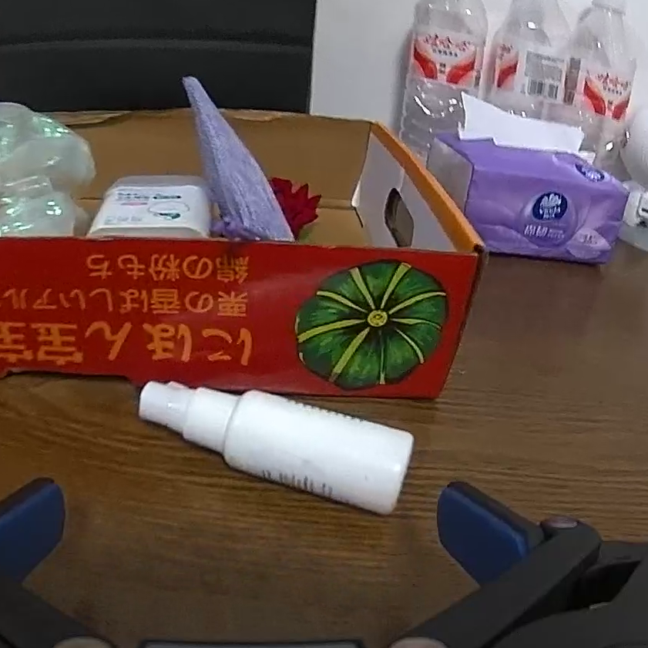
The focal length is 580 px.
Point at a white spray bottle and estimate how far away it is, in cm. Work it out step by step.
Position in the image: (283, 433)
Opposite edges: (261, 477), (283, 397)
Size in the image = sqrt((283 - 261)^2 + (477 - 397)^2) = 83 px
Real size: about 2.8 cm
Distance from the camera = focal length * real size / size in the image = 580 * 2.8 / 83 = 19.6 cm
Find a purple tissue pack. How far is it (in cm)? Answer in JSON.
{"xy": [529, 201], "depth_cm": 35.1}
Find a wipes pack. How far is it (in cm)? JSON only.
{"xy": [152, 205], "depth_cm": 29.1}
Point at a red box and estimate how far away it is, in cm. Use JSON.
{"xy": [114, 324], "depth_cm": 21.7}
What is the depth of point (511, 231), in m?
0.36
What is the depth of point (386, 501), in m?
0.18
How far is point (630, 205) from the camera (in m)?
0.44
